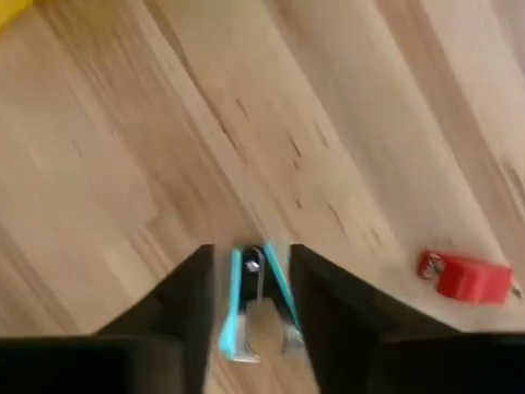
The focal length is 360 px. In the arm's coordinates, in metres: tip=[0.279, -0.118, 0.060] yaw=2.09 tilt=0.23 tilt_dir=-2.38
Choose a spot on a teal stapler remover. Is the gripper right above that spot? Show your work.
Teal stapler remover: at (252, 287)
Going straight down, the gripper lands at: (251, 216)
Error right in the picture ≈ 0.001 m
Error up in the picture ≈ -0.034 m
Picture right, in the arm's axes = (cos(yaw), sin(yaw)) = (cos(2.09), sin(2.09)) = (-0.496, 0.868)
Picture up, in the arm's axes = (-sin(yaw), cos(yaw)) = (-0.868, -0.496)
Move = error right · picture right + error up · picture up = 0.001 · (-0.496, 0.868) + (-0.034) · (-0.868, -0.496) = (0.029, 0.018) m
Goal = tip + move = (0.279, -0.118) + (0.029, 0.018) = (0.308, -0.100) m
Distance to move = √(0.029² + 0.018²) = 0.034 m
Lined up (within 0.02 m)? 0.034 ≥ 0.02, so no
